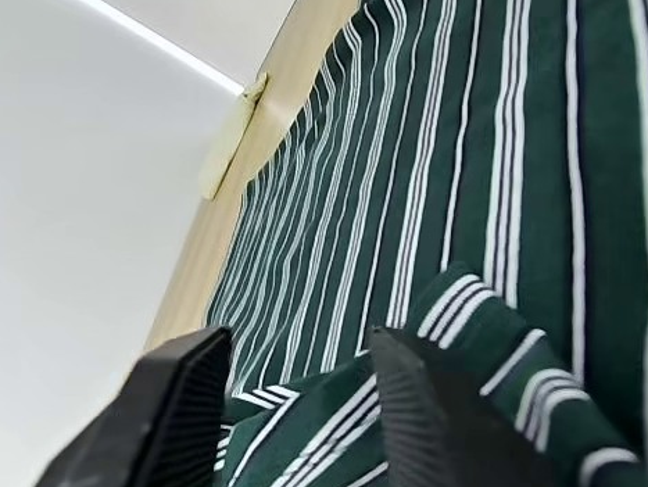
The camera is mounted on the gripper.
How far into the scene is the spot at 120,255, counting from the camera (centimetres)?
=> 68.9 cm.
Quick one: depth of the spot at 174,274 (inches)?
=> 28.1 in.
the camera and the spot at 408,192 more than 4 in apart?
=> Yes.
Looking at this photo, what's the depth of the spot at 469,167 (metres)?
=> 0.155 m.
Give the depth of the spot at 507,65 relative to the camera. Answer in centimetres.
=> 16.2 cm.
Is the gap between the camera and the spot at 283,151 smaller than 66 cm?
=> Yes.
